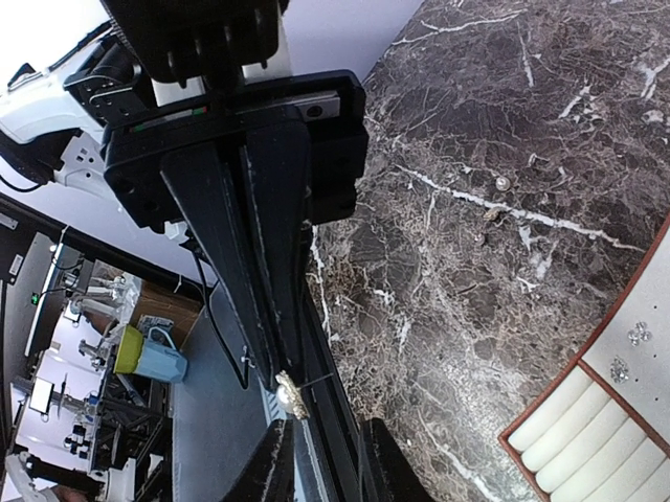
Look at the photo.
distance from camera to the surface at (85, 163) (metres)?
0.348 meters
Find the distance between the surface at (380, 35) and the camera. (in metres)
0.570 meters
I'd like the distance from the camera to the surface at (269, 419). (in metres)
0.383 meters
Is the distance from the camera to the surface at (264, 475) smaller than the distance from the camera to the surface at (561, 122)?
yep
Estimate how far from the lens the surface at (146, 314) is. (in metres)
0.729 meters
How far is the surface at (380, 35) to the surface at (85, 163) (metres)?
0.531 meters
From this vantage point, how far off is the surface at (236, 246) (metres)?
0.098 meters
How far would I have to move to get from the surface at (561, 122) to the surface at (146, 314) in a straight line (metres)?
0.809 meters
